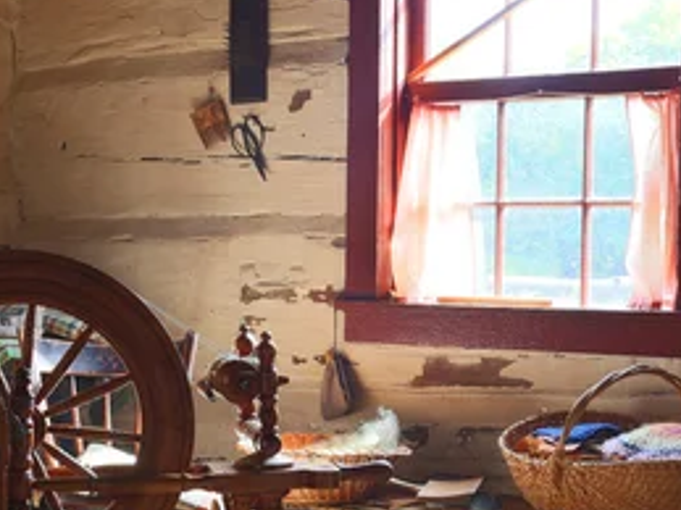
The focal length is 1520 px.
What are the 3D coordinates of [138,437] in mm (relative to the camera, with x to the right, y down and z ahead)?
(-432, 390, 3221)

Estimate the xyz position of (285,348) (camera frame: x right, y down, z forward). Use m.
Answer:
(-0.17, 0.30, 4.82)

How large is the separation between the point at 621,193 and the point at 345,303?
892 mm

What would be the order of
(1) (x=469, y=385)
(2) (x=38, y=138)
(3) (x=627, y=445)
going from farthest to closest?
(2) (x=38, y=138) > (1) (x=469, y=385) > (3) (x=627, y=445)

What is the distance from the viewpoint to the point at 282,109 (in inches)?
190

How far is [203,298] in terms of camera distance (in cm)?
498

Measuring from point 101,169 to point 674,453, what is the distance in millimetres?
2365

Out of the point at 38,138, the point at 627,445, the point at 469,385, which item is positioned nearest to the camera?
the point at 627,445

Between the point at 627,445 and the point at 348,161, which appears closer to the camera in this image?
the point at 627,445

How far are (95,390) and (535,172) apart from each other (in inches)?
64.6

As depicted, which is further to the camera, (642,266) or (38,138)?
(38,138)

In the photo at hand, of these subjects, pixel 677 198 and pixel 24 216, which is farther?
pixel 24 216

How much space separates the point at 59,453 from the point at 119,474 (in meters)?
0.21

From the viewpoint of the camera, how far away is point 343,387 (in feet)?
15.2

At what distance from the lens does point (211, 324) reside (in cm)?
496

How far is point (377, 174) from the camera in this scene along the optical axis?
15.2ft

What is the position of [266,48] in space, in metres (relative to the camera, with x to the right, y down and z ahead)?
(-0.23, -0.65, 4.86)

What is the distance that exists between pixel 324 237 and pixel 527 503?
1058 mm

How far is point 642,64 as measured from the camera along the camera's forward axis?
14.2 ft

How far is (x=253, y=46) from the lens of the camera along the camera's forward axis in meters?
4.86

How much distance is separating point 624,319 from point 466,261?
0.56 metres

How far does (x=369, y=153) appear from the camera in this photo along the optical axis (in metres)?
4.64

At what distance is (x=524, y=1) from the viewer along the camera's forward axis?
451 cm
